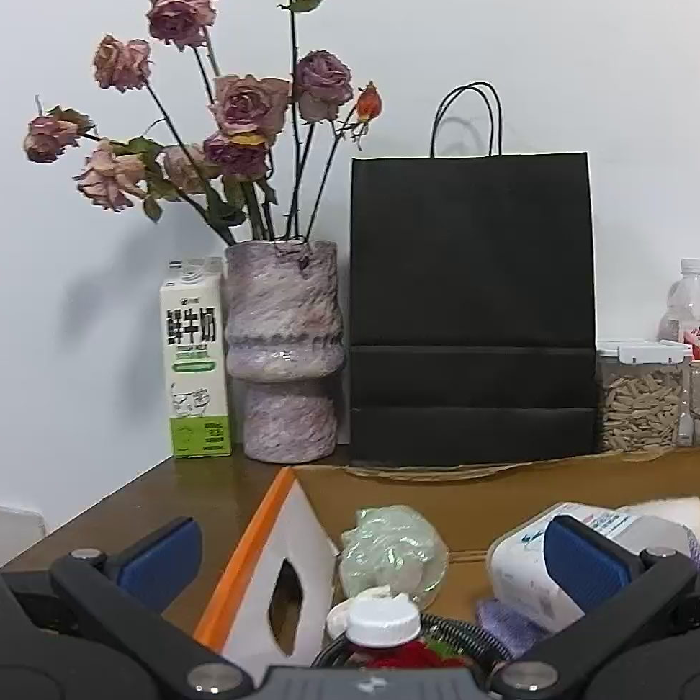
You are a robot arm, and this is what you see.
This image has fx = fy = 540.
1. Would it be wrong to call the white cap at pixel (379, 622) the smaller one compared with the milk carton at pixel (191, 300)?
No
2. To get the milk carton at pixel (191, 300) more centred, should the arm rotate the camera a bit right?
No
